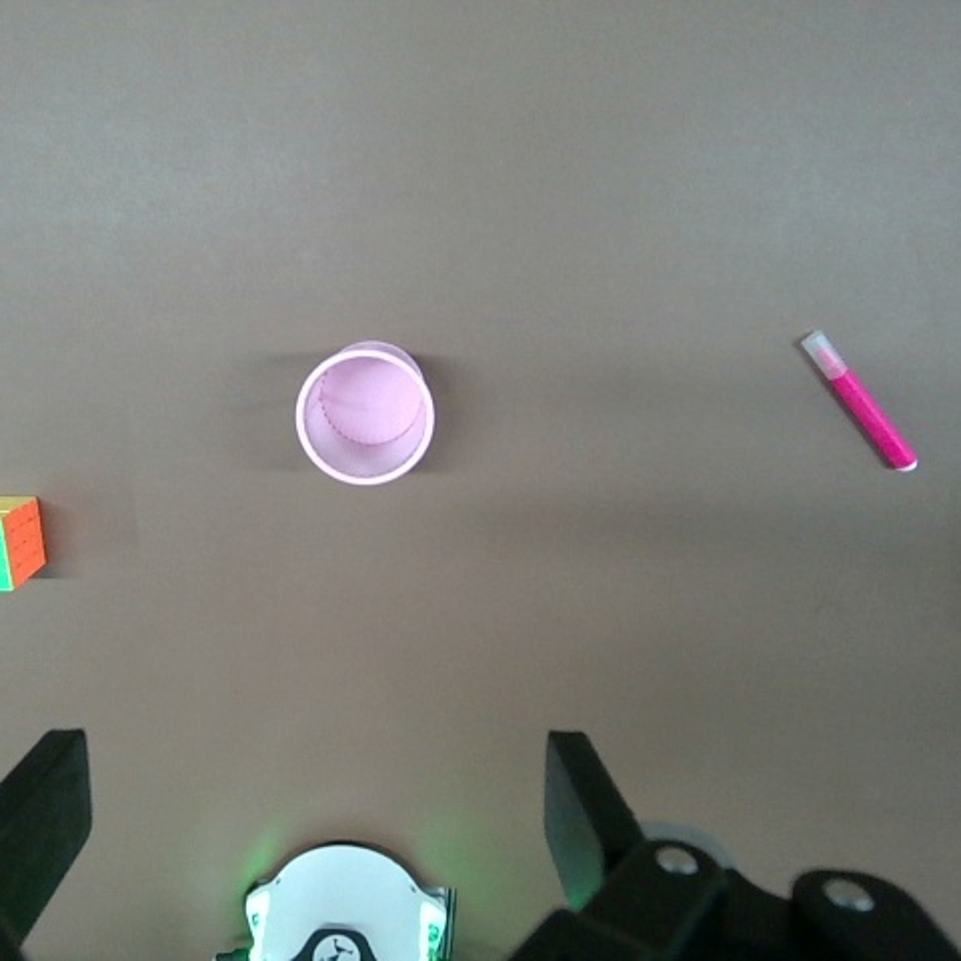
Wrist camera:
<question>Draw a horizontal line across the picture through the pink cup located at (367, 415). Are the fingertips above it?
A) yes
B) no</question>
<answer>B</answer>
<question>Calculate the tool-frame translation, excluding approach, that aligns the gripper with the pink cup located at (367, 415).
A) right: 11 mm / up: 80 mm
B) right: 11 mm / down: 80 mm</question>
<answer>A</answer>
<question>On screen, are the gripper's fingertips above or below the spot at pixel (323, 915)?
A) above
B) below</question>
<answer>A</answer>
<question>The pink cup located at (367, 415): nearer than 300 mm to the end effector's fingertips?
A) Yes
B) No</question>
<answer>B</answer>
